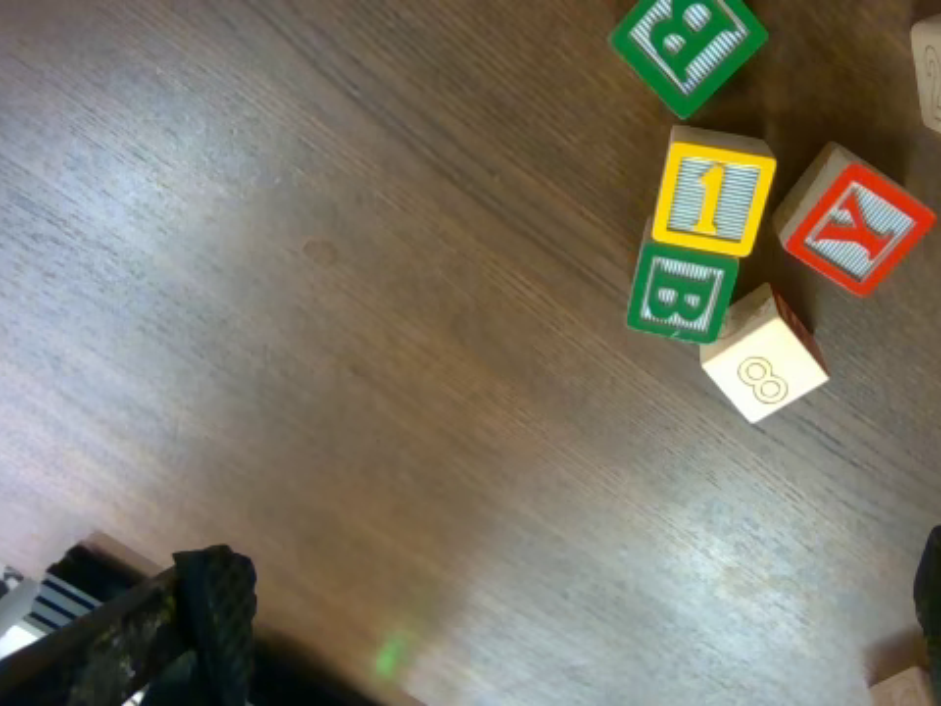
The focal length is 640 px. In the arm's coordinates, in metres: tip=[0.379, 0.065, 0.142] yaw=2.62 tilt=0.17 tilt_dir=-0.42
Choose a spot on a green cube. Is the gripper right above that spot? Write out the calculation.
Green cube: at (685, 40)
Spot straight below the gripper: (627, 287)
Offset right in the picture ≈ 0.011 m
Offset up in the picture ≈ 0.071 m
Picture right, in the arm's axes = (cos(yaw), sin(yaw)) = (cos(2.62), sin(2.62)) = (-0.867, 0.498)
Picture up, in the arm's axes = (-sin(yaw), cos(yaw)) = (-0.498, -0.867)
Move = offset right · picture right + offset up · picture up = 0.011 · (-0.867, 0.498) + 0.071 · (-0.498, -0.867) = (-0.045, -0.056) m
New position = tip + move = (0.379, 0.065) + (-0.045, -0.056) = (0.334, 0.009) m
Length of the move = √((-0.045)² + (-0.056)²) = 0.072 m
Lined up (within 0.02 m)? 0.072 ≥ 0.02, so no
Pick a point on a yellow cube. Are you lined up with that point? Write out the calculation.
Yellow cube: at (718, 165)
Spot straight below the gripper: (627, 287)
Offset right in the picture ≈ 0.024 m
Offset up in the picture ≈ 0.039 m
Picture right, in the arm's axes = (cos(yaw), sin(yaw)) = (cos(2.62), sin(2.62)) = (-0.867, 0.498)
Picture up, in the arm's axes = (-sin(yaw), cos(yaw)) = (-0.498, -0.867)
Move = offset right · picture right + offset up · picture up = 0.024 · (-0.867, 0.498) + 0.039 · (-0.498, -0.867) = (-0.040, -0.022) m
New position = tip + move = (0.379, 0.065) + (-0.040, -0.022) = (0.339, 0.043) m
Length of the move = √((-0.040)² + (-0.022)²) = 0.046 m
Lined up (within 0.02 m)? 0.046 ≥ 0.02, so no
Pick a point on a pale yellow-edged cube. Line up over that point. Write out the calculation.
Pale yellow-edged cube: at (763, 363)
Spot straight below the gripper: (627, 287)
Offset right in the picture ≈ 0.044 m
Offset up in the picture ≈ -0.023 m
Picture right, in the arm's axes = (cos(yaw), sin(yaw)) = (cos(2.62), sin(2.62)) = (-0.867, 0.498)
Picture up, in the arm's axes = (-sin(yaw), cos(yaw)) = (-0.498, -0.867)
Move = offset right · picture right + offset up · picture up = 0.044 · (-0.867, 0.498) + (-0.023) · (-0.498, -0.867) = (-0.027, 0.042) m
New position = tip + move = (0.379, 0.065) + (-0.027, 0.042) = (0.352, 0.107) m
Length of the move = √((-0.027)² + 0.042²) = 0.050 m
Lined up to begin with (within 0.02 m)? 0.050 ≥ 0.02, so no
